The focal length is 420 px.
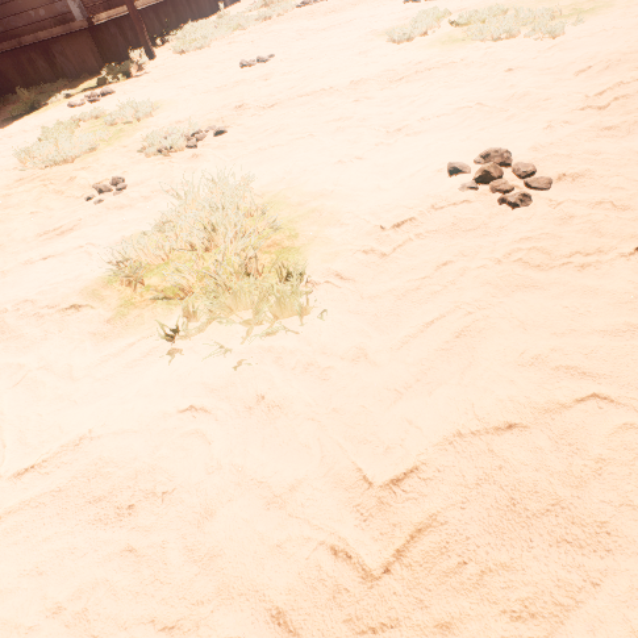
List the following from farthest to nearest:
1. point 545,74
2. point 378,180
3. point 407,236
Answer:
point 545,74 → point 378,180 → point 407,236

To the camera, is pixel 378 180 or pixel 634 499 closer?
pixel 634 499

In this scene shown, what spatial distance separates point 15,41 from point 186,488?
38.0 feet

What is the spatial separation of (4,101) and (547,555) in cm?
1282

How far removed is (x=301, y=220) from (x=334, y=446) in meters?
1.56

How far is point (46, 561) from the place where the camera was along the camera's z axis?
1.37 metres

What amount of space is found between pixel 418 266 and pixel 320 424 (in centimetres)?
93

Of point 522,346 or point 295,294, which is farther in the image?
point 295,294

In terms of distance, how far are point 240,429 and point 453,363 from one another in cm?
82

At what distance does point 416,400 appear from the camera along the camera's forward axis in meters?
1.45

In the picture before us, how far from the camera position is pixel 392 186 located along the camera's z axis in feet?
8.50

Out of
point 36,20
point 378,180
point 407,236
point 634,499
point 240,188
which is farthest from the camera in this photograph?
point 36,20

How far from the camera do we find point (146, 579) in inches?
49.0

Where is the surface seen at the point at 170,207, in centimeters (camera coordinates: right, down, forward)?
(-111, -84, 316)

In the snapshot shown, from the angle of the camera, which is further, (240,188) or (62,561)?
(240,188)

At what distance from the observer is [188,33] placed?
9.67 metres

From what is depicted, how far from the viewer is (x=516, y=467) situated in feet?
3.97

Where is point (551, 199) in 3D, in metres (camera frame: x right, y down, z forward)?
(1.19, -0.61, 2.09)

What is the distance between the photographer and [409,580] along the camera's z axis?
3.53 feet

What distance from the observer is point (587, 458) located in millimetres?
1174

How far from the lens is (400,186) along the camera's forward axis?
2.59 meters

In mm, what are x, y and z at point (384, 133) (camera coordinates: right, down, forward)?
(524, -1463, 3253)

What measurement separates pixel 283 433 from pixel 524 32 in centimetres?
520
